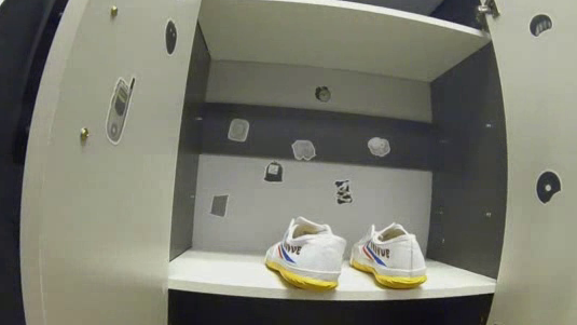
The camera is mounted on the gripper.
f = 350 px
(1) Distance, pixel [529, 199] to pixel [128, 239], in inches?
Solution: ~19.2 inches
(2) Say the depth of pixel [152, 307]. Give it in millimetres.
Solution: ~329 millimetres
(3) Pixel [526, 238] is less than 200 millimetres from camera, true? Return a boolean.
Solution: False
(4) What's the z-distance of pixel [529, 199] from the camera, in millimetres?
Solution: ~390 millimetres
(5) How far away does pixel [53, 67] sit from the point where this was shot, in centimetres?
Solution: ~15.1 centimetres
